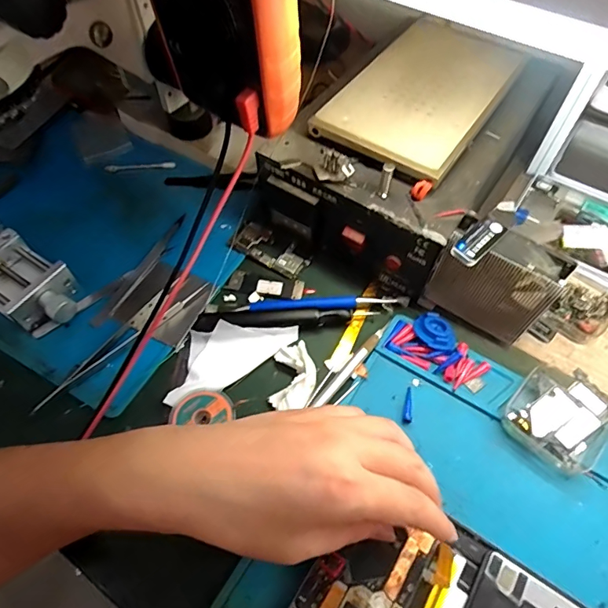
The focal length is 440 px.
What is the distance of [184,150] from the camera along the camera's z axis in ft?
1.526

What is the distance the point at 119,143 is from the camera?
48.2 cm

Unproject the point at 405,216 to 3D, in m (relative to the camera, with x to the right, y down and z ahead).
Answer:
(0.073, -0.063, 0.317)

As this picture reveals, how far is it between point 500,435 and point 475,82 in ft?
0.925

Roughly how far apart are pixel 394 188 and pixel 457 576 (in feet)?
0.855

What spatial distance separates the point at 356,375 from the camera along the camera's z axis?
342 millimetres

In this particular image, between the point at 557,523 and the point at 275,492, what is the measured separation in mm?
205

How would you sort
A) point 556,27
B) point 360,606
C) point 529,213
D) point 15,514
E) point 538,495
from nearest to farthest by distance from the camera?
point 15,514
point 360,606
point 538,495
point 556,27
point 529,213

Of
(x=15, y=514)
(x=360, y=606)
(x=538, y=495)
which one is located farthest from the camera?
(x=538, y=495)

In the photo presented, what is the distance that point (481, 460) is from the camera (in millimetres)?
311

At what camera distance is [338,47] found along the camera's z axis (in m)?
0.532

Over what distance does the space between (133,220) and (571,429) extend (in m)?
0.417

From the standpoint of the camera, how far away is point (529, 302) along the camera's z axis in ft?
1.051

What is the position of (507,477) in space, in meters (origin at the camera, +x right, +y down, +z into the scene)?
(0.141, 0.119, 0.305)

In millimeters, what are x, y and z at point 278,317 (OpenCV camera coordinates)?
(-21, 11, 365)

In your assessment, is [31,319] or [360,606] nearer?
[360,606]

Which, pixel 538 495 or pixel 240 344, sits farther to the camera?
pixel 240 344

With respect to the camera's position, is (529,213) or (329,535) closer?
(329,535)

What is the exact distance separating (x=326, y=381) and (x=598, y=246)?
0.288 m

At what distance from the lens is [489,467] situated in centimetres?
30.8

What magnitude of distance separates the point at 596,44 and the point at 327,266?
278mm

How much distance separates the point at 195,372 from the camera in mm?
343

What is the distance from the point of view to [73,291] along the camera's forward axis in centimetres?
38.1
